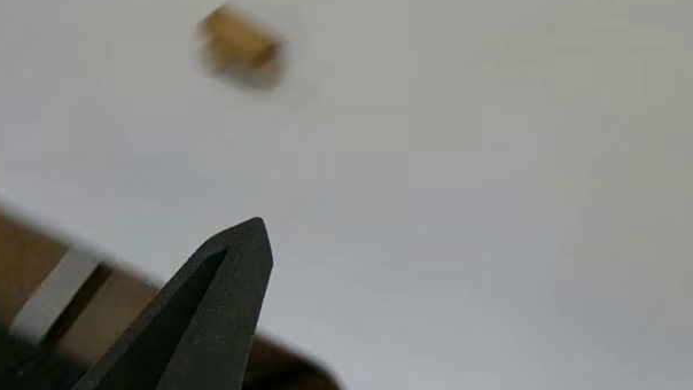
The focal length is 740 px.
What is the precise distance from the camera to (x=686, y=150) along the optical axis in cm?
65.8

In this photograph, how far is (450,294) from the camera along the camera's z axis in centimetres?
58.9

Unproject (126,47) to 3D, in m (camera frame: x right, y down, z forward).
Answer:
(-0.197, -0.134, 0.754)

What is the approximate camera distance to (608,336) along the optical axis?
55.9cm

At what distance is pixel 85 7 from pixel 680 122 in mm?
581

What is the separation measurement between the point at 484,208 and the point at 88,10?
1.408 feet

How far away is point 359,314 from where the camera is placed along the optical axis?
0.58m

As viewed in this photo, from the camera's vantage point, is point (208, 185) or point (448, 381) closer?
point (448, 381)

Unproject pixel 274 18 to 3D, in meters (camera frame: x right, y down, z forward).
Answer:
(-0.064, -0.170, 0.771)

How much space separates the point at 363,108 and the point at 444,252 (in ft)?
0.55

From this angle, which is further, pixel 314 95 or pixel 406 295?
pixel 314 95

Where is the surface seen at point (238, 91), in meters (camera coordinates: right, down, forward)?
(-0.094, -0.093, 0.719)

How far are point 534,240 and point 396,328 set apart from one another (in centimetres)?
14.2

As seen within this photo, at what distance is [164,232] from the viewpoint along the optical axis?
2.086 ft

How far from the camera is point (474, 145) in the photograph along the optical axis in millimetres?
672

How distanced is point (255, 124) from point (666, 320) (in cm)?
39.6

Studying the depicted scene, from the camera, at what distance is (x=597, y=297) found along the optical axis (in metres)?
0.58

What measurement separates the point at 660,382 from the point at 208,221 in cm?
38.7

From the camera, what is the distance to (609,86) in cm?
70.6

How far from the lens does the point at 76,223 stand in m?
0.65

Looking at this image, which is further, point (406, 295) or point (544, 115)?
point (544, 115)
